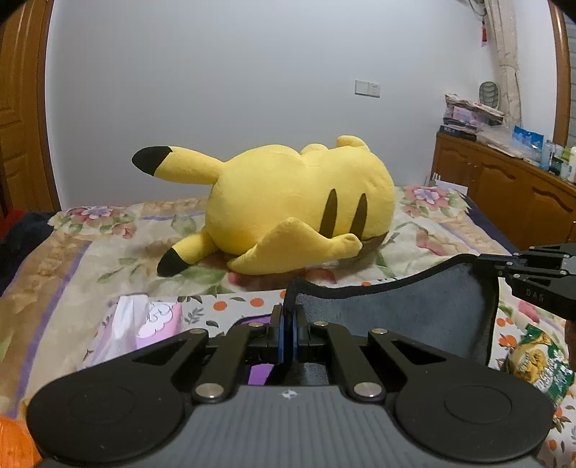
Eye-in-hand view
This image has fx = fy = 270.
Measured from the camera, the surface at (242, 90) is 1.26 metres away.
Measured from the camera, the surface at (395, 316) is 0.20 metres away.
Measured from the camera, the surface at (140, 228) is 0.62 metres away.
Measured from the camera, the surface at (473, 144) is 1.27 metres away.
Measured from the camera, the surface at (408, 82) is 1.37 metres away.
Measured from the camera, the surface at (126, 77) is 1.04 metres away.
